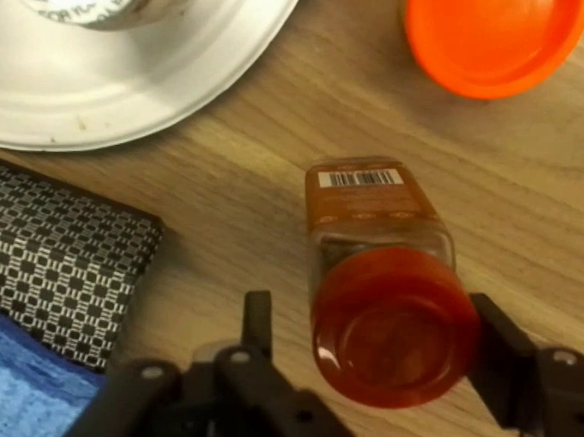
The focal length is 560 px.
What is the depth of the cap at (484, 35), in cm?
16.0
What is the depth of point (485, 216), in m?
0.245
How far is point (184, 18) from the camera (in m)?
0.206
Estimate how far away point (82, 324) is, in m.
0.202
